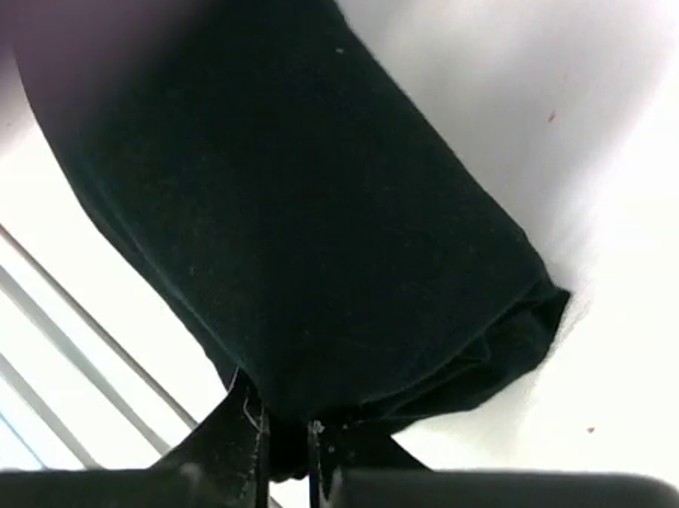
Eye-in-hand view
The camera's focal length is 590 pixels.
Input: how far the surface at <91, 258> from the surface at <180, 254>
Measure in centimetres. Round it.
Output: 9
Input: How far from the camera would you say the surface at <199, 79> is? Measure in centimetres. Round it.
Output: 19
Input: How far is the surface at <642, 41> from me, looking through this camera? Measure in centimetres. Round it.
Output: 18
